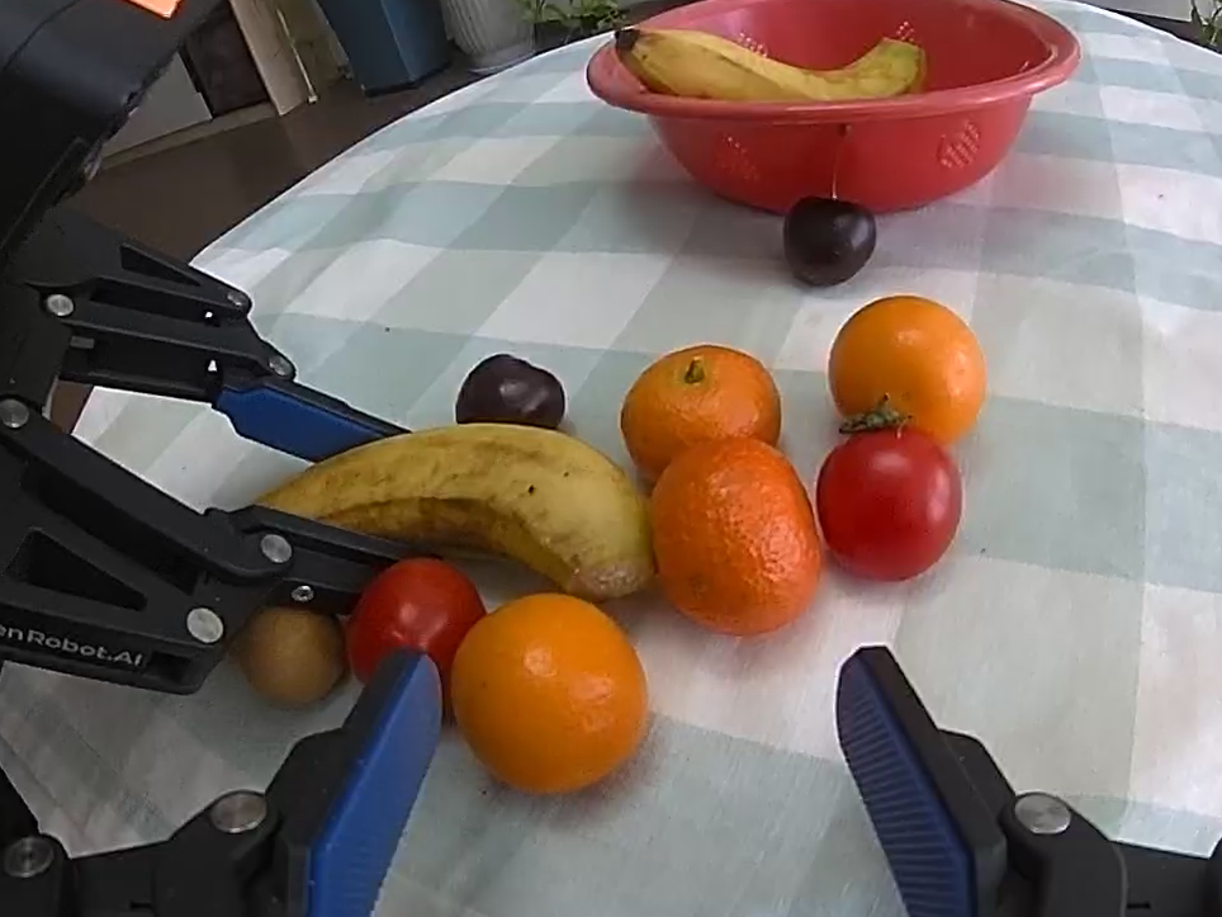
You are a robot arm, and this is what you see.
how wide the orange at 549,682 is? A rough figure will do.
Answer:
About 3 centimeters.
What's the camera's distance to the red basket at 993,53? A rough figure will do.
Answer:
About 28 centimeters.
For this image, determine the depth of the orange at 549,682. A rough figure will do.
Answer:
About 13 centimeters.
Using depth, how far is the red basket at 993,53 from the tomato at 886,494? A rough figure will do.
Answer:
About 25 centimeters.
